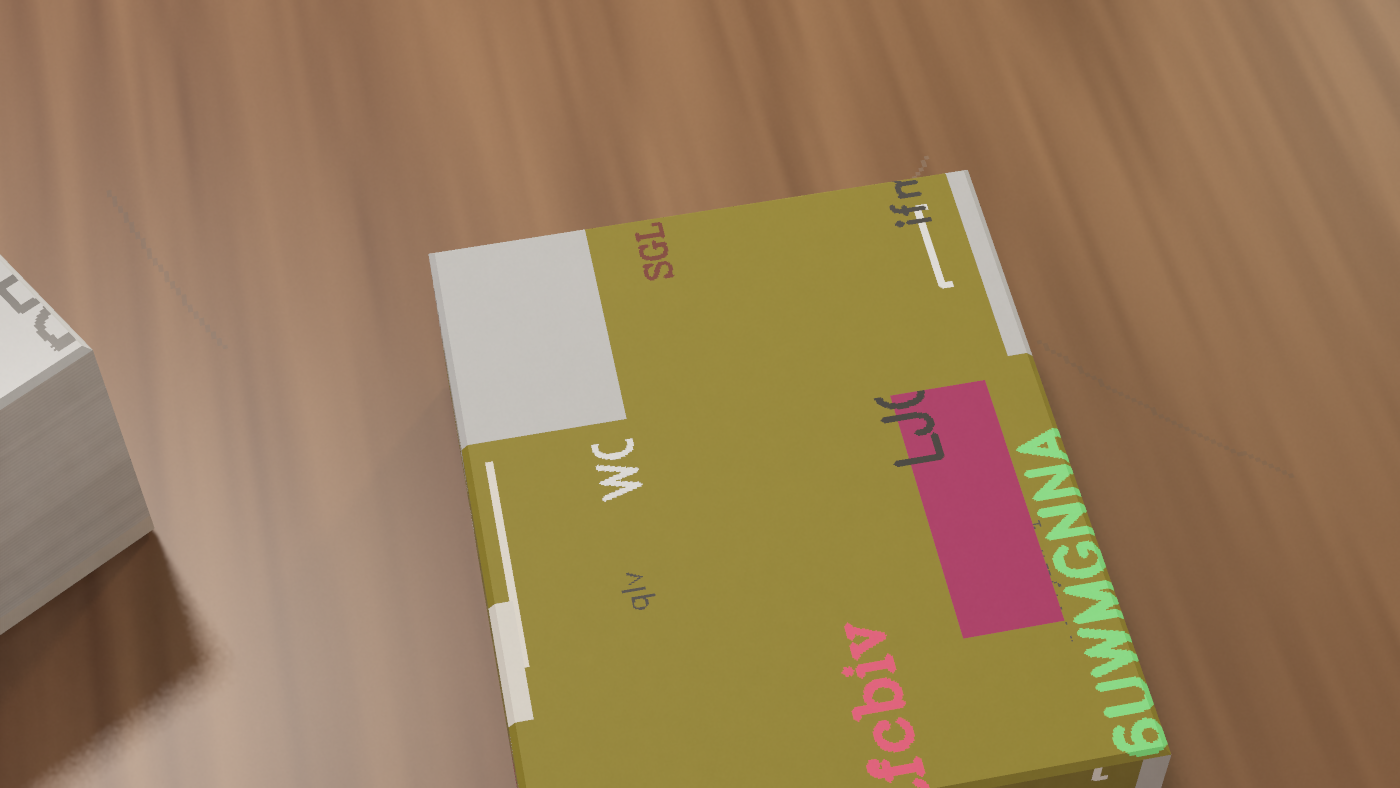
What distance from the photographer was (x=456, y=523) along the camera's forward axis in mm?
322

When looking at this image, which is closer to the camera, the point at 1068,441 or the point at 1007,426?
the point at 1007,426

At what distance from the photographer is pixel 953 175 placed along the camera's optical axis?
1.047 ft

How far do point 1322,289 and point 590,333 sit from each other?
4.29 inches

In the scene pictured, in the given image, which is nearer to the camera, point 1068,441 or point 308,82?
point 1068,441

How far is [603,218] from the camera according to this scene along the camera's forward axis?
1.157ft

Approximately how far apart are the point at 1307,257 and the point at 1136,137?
0.104 feet

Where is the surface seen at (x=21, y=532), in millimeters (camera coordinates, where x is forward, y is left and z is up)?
(301, 84, -17)

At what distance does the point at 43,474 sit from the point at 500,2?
11.8cm

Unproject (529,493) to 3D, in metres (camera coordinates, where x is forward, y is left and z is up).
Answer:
(0.290, 0.020, -0.012)

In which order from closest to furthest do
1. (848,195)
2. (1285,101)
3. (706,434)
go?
(706,434) → (848,195) → (1285,101)

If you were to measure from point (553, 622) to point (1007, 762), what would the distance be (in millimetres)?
54

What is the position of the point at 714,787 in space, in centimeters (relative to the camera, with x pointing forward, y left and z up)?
(26.7, -0.2, -4.3)

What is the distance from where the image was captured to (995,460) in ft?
0.959

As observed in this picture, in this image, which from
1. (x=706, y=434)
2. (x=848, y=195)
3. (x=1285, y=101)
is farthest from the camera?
(x=1285, y=101)

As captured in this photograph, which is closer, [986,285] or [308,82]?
[986,285]

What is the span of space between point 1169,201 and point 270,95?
135 millimetres

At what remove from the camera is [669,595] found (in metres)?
0.282

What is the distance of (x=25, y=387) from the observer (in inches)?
11.25

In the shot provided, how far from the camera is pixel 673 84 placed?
1.208 feet

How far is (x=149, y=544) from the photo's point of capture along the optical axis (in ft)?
1.051

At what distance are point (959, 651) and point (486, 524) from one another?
5.7 centimetres

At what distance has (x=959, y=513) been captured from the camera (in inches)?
11.34
